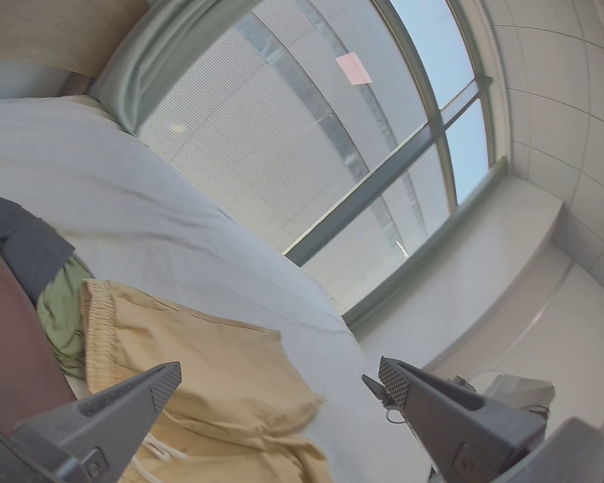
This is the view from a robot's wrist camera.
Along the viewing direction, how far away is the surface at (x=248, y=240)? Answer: 100.8 centimeters
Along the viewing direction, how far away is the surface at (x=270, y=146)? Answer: 114.6 centimeters
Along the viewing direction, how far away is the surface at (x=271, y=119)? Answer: 107.4 centimeters
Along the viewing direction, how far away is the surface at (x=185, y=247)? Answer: 48.6 centimeters
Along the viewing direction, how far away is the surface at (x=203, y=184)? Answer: 108.3 centimeters
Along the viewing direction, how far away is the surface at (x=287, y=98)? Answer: 104.8 centimeters
